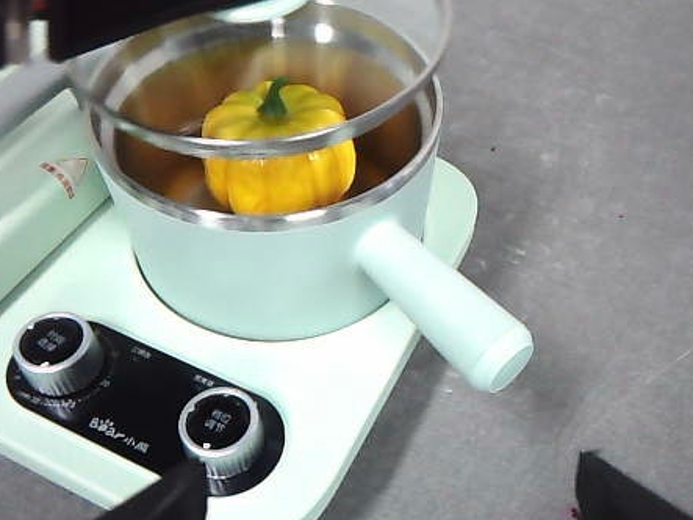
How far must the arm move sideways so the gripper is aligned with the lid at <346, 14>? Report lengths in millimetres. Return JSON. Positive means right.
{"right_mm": -21}

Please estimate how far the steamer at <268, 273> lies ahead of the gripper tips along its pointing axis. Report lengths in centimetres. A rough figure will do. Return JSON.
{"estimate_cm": 18}

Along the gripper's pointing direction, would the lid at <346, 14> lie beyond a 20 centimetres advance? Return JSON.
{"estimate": true}

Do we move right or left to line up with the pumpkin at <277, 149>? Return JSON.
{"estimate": "left"}

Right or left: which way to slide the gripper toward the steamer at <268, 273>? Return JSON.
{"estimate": "left"}

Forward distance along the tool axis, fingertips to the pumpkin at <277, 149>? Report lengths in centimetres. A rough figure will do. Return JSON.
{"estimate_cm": 19}

